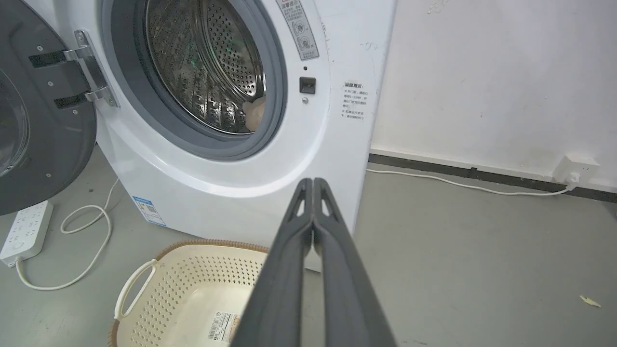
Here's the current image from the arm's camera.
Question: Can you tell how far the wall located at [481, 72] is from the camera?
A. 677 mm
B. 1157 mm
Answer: A. 677 mm

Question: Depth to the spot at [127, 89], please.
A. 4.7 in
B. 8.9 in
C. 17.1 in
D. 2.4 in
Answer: C. 17.1 in

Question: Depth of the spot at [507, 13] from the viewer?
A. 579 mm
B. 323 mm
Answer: A. 579 mm

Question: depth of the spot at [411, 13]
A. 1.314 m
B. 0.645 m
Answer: B. 0.645 m

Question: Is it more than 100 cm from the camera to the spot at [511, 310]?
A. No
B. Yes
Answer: A. No

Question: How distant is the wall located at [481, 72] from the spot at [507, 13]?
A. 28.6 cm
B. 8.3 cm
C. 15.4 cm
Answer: C. 15.4 cm

